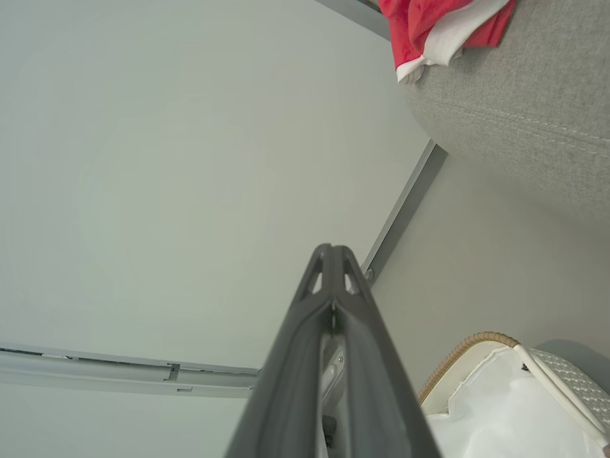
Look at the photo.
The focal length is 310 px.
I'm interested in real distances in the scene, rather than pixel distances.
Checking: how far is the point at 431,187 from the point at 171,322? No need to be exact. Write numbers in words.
eighty centimetres
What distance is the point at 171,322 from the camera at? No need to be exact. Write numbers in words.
eighty-seven centimetres
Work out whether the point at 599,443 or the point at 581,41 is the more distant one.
the point at 599,443
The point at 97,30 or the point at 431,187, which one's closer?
the point at 97,30
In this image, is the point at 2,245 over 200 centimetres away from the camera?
no
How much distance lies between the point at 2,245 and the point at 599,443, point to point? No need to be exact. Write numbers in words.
one hundred three centimetres
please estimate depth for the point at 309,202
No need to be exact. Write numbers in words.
seventy-five centimetres
